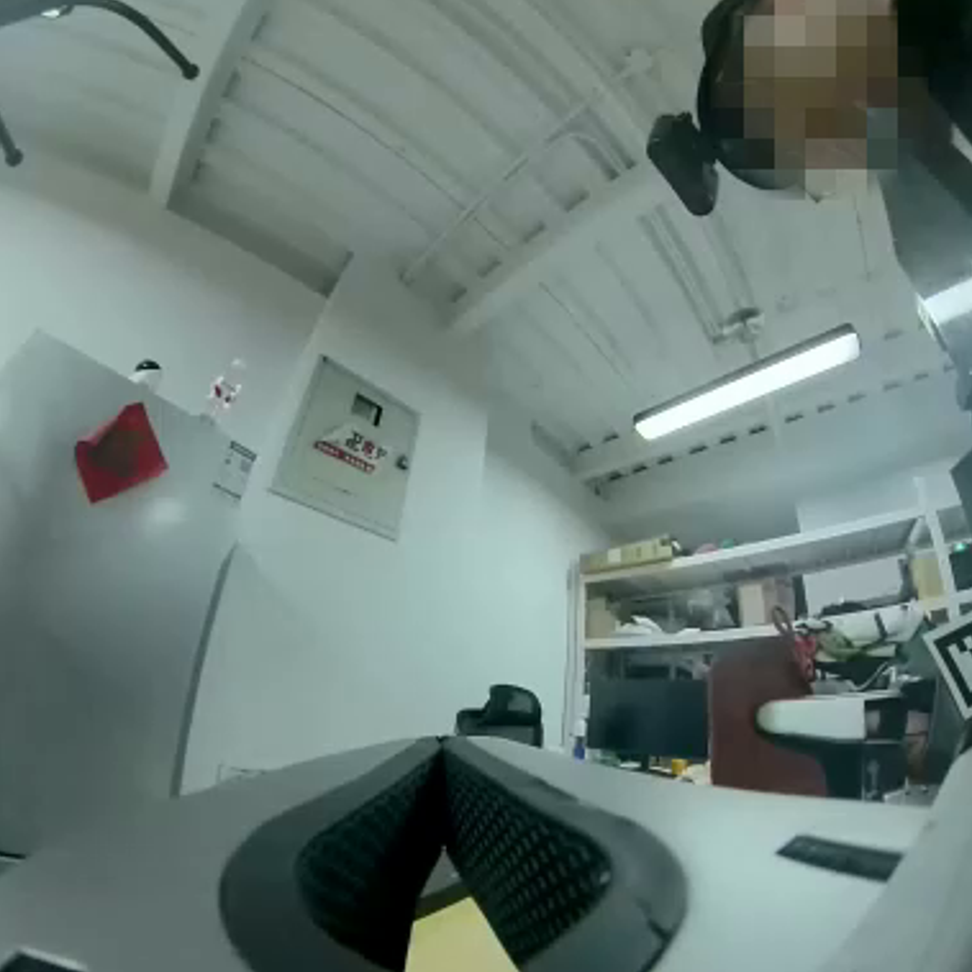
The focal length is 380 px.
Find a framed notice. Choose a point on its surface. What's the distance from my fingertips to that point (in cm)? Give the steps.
Where the fingertips would meet: pixel (471, 718), depth ≈ 11.0 cm
Framed notice: pixel (347, 462), depth ≈ 130.0 cm
Forward = object depth - fingertip depth = 130.0 - 11.0 = 119.0 cm
Right of the fingertips ≈ -34.7 cm
Down from the fingertips ≈ -32.4 cm
Total distance = sqrt(forward^2 + right^2 + down^2) = sqrt(119.0^2 + (-34.7)^2 + (-32.4)^2) = 128.1 cm
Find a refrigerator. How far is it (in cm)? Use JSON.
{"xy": [101, 662], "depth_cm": 49.5}
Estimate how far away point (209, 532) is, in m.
0.681
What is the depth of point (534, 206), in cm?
131.9
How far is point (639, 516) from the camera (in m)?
2.965
